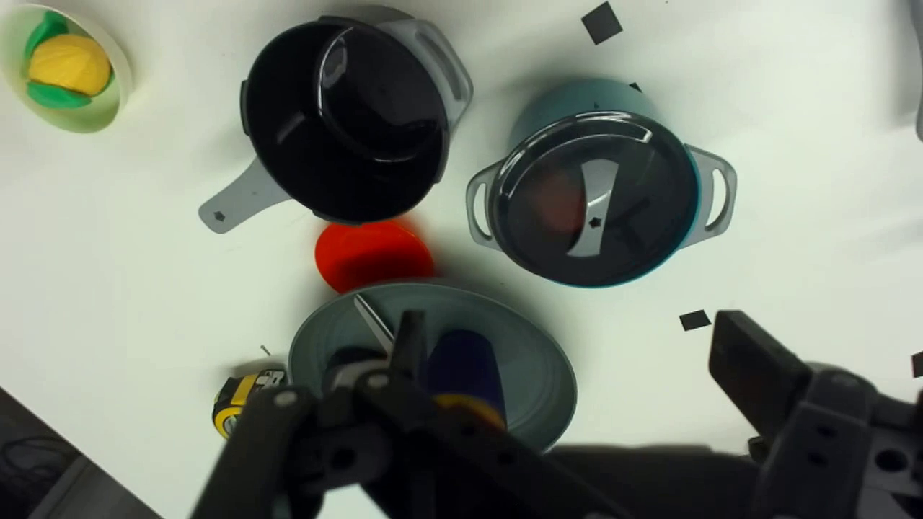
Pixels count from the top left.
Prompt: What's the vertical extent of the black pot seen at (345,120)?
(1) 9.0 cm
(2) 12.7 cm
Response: (1)

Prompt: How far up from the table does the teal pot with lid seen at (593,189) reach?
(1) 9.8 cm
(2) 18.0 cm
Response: (1)

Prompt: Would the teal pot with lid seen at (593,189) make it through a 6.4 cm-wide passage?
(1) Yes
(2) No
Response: (2)

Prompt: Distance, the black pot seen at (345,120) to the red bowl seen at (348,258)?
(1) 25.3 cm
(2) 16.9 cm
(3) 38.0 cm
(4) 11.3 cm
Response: (4)

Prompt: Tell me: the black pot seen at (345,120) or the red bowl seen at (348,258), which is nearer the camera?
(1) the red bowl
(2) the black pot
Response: (2)

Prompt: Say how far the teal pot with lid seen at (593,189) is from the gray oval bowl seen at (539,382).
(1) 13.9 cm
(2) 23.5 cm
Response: (2)

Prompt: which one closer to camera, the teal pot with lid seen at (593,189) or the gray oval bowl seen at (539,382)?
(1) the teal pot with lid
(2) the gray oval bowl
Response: (1)

